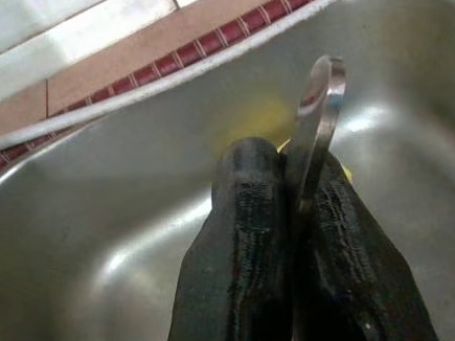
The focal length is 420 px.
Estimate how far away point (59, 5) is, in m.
0.343
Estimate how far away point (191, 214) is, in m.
0.393
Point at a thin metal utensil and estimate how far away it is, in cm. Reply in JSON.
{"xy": [319, 136], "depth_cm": 6.9}
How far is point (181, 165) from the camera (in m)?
0.367
